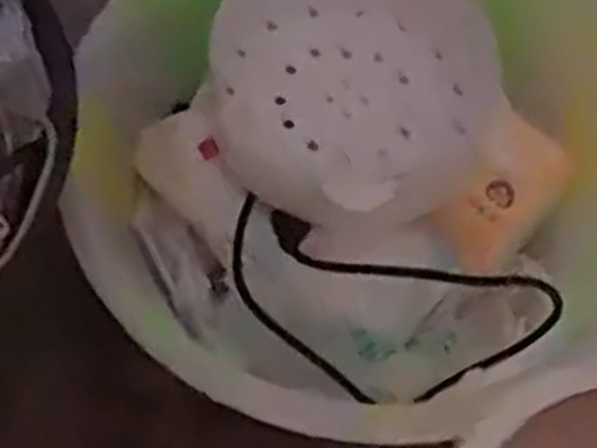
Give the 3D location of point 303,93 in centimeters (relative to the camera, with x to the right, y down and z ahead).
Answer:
(0.4, -9.3, 71.0)

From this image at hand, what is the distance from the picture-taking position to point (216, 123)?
69.0 centimetres

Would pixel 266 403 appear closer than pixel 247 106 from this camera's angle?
Yes

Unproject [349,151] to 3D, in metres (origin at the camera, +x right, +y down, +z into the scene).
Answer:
(0.036, -0.050, 0.690)

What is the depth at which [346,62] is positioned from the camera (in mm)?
732

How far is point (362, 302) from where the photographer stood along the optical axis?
2.170 feet

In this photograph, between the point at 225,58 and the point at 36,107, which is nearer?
the point at 36,107

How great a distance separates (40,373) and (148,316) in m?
0.130

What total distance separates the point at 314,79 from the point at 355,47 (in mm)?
46

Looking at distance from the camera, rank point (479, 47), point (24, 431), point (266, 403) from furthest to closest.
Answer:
point (479, 47)
point (24, 431)
point (266, 403)

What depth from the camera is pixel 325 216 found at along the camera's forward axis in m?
0.665

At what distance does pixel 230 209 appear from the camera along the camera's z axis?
702 millimetres

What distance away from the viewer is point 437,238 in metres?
0.680

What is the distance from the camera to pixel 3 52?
0.623 metres

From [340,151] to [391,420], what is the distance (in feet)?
0.688

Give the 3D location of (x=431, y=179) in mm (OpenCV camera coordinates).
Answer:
(93, -31, 689)

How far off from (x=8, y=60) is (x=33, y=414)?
23.5cm

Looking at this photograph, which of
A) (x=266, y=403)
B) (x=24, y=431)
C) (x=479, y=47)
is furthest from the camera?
(x=479, y=47)

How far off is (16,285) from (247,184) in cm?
17.2

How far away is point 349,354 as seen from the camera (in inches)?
25.93

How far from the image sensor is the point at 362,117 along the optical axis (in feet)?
2.302

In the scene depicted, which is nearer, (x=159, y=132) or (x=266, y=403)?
(x=266, y=403)
